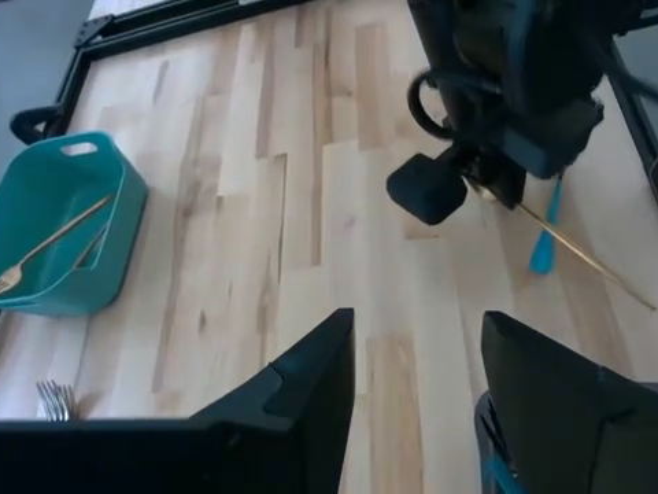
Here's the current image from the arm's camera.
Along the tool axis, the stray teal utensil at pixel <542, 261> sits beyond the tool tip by 27 cm.
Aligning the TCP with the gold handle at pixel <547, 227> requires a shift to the right.
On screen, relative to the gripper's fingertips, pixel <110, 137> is higher.
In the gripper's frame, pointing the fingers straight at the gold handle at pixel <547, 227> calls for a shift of 14 cm to the right and 6 cm down.
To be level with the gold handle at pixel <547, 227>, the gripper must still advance 29 cm.
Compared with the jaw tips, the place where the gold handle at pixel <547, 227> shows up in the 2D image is higher.
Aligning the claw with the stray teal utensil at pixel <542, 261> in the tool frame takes 13 cm to the right and 9 cm down.
